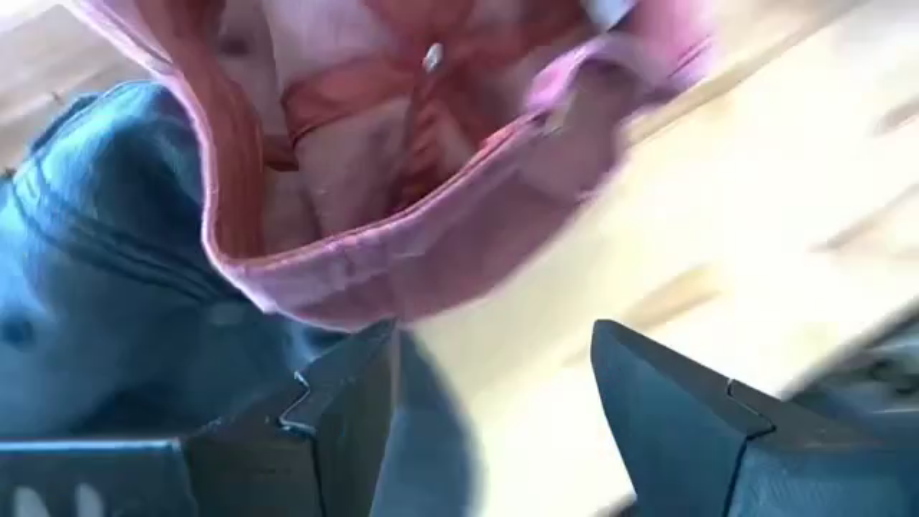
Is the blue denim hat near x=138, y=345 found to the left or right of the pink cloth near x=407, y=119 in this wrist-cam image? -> left
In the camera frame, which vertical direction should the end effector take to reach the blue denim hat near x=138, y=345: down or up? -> down
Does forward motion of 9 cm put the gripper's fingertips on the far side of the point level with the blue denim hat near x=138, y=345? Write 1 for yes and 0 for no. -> 1
